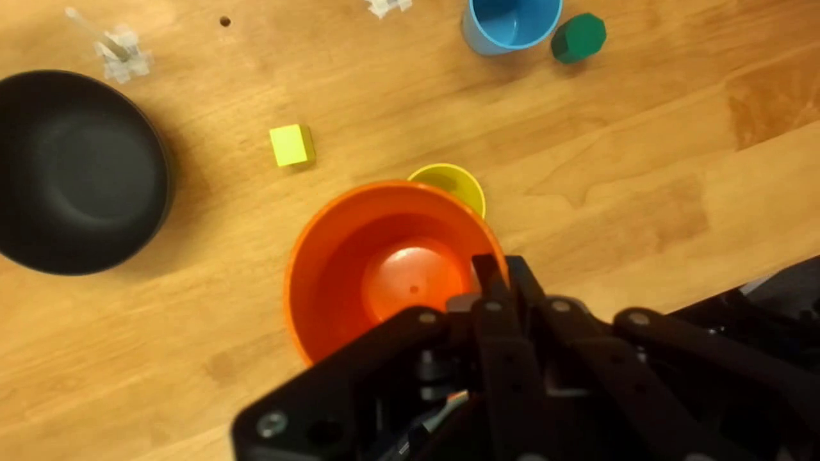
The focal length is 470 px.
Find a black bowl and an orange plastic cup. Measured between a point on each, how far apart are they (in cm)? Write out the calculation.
Black bowl: at (84, 152), depth: about 44.5 cm
Orange plastic cup: at (388, 244), depth: about 22.1 cm
Gap across the image: about 31.0 cm
Depth gap = 44.5 - 22.1 = 22.4 cm
Distance = sqrt(gap across the image^2 + depth gap^2) = sqrt(31.0^2 + 22.4^2) = 38.2 cm
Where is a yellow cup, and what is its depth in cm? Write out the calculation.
Location: (448, 177)
Edges: (422, 167), (485, 199)
Apparent span = sqrt((485 - 422)^2 + (199 - 167)^2) = 71 px
Physical span: about 6.2 cm
Depth = focal length * physical span / apparent span = 470 * 6.2 / 71 = 41.0 cm
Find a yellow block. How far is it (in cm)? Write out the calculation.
Location: (291, 139)
Edges: (288, 126), (296, 163)
Apparent span = sqrt((296 - 288)^2 + (163 - 126)^2) = 38 px
Physical span: about 3.5 cm
Depth = focal length * physical span / apparent span = 470 * 3.5 / 38 = 43.3 cm
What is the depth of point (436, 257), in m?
0.226
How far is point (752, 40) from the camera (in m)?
0.488
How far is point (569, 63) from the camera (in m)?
0.470
